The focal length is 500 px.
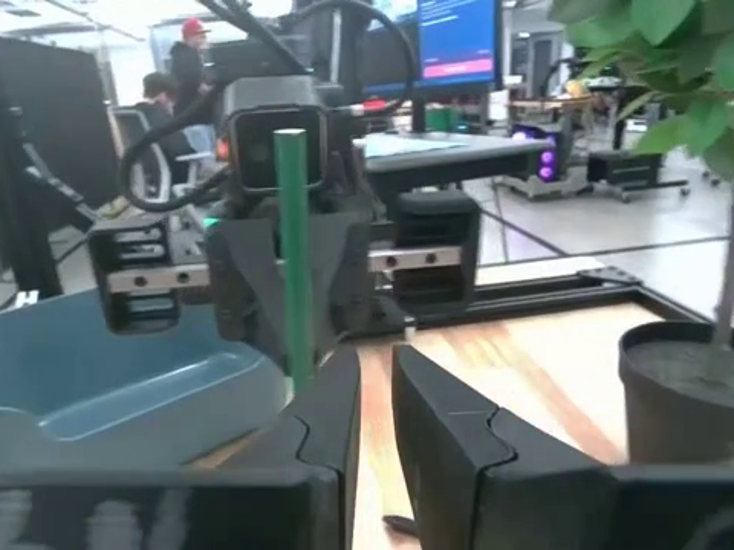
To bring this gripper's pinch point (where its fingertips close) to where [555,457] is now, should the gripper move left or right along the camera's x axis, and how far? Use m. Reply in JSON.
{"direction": "right", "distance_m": 0.021}

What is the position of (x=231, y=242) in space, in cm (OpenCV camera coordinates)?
(-5.8, -1.4, 20.9)

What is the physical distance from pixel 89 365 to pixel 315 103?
15.92 inches

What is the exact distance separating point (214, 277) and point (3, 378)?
1.138 feet

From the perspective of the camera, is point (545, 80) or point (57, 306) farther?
point (545, 80)

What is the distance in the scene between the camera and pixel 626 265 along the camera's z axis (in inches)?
129.02

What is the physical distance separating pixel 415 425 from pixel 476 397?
15 millimetres

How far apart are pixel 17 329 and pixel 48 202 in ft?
0.47

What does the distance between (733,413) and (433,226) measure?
0.22m

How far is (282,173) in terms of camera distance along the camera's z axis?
0.14 metres

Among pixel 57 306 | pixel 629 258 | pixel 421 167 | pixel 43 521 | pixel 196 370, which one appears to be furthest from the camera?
pixel 629 258

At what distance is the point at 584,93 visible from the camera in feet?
15.42

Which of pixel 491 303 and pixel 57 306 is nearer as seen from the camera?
pixel 57 306

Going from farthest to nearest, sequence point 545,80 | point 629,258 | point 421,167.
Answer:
point 545,80 → point 629,258 → point 421,167

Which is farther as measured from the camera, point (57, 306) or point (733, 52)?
point (57, 306)

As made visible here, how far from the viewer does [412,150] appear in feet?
3.64

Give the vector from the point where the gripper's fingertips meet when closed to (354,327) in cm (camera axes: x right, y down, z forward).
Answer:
(-0.8, 0.6, 12.9)

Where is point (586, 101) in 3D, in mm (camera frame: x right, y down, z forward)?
(1966, -1563, 4619)

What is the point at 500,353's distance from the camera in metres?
0.57

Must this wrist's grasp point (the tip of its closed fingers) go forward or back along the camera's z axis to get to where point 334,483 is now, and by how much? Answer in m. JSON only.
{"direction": "back", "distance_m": 0.061}

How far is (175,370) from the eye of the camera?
1.762 ft

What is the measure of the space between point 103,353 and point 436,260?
15.72 inches

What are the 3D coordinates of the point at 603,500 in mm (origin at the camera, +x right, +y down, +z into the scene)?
(19, 18, 40)

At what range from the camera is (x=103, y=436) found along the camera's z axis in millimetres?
342

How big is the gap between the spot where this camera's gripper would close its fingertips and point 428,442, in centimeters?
3.1

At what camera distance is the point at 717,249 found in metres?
3.46

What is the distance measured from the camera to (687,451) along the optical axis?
34.4cm
